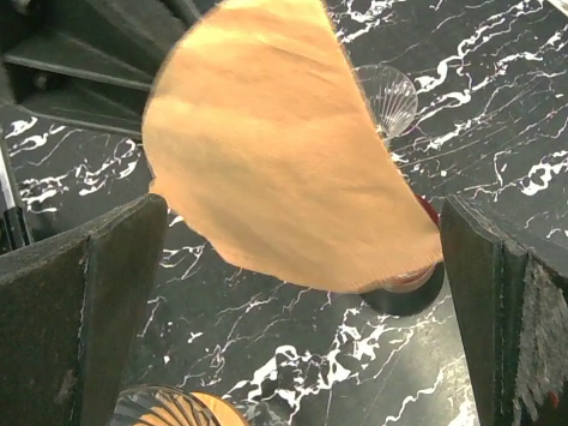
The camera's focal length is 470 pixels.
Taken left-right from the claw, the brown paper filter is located 9 mm to the left.
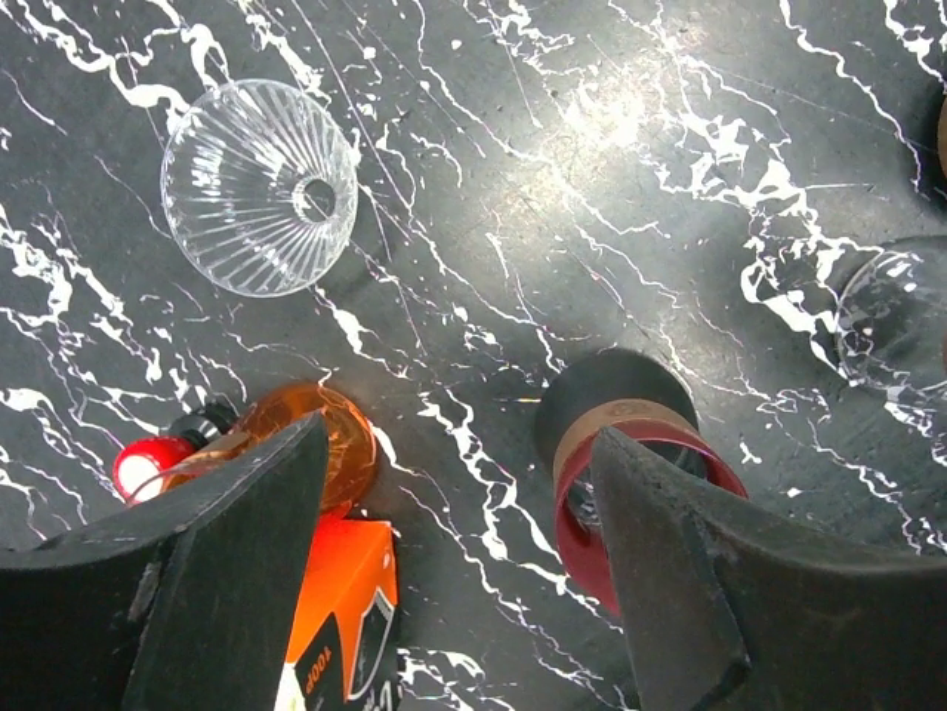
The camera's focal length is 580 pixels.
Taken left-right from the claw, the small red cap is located 165 mm to the left.
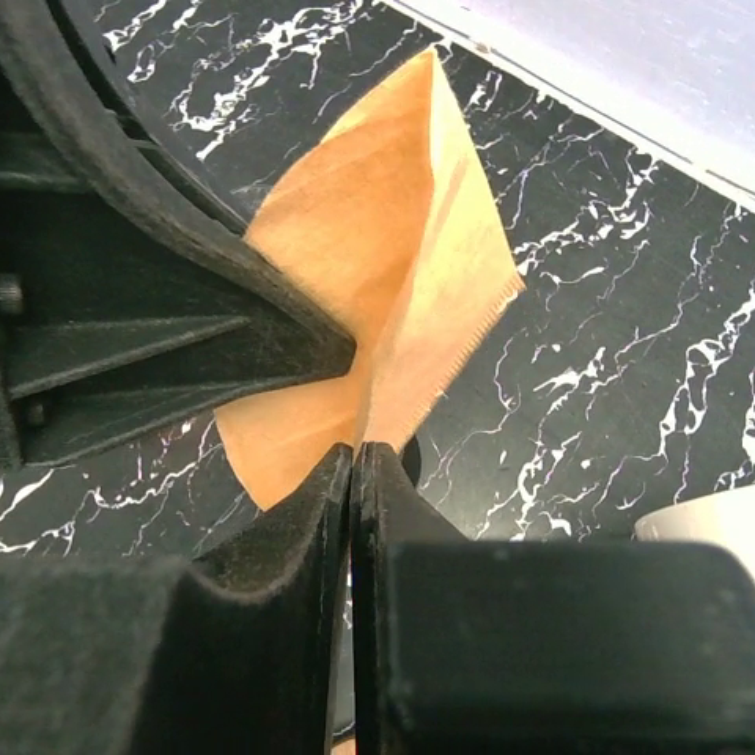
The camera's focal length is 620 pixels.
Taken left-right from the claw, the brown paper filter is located 7 mm to the right.
